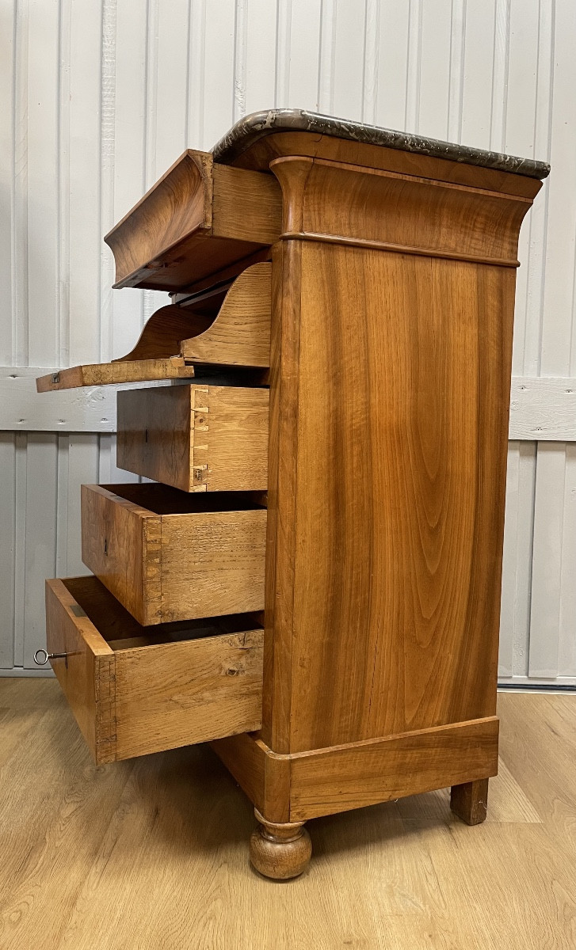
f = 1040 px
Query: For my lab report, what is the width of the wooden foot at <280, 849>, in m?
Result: 0.11
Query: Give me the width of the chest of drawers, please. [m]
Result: 0.83
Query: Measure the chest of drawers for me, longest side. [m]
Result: 1.31
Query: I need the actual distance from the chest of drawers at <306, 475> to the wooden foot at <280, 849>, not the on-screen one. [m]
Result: 0.65
